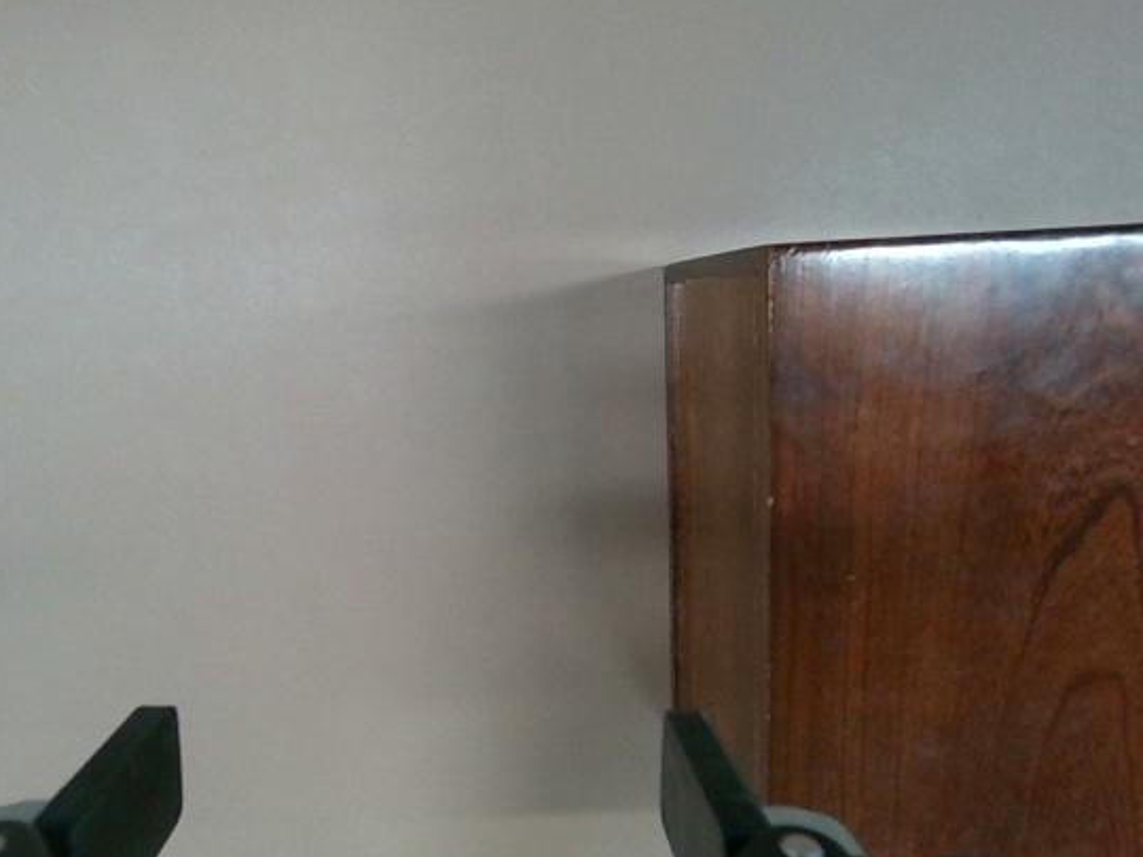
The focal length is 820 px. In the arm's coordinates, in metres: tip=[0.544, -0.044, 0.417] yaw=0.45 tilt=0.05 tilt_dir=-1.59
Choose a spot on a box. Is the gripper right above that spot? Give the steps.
Box: pixel (932, 561)
Spot straight below the gripper: (471, 452)
Error right in the image ~ 0.216 m
Error up in the image ~ -0.024 m
Image right, in the arm's axes = (cos(yaw), sin(yaw)) = (cos(0.45), sin(0.45)) = (0.900, 0.435)
Image up, in the arm's axes = (-sin(yaw), cos(yaw)) = (-0.435, 0.900)
Move = error right * image right + error up * image up = 0.216 * (0.900, 0.435) + (-0.024) * (-0.435, 0.900) = (0.205, 0.072) m
Goal = tip + move = (0.544, -0.044) + (0.205, 0.072) = (0.749, 0.028) m
Length of the move = sqrt(0.205**2 + 0.072**2) = 0.217 m
Lined up (within 0.02 m)? 0.217 >= 0.02, so no
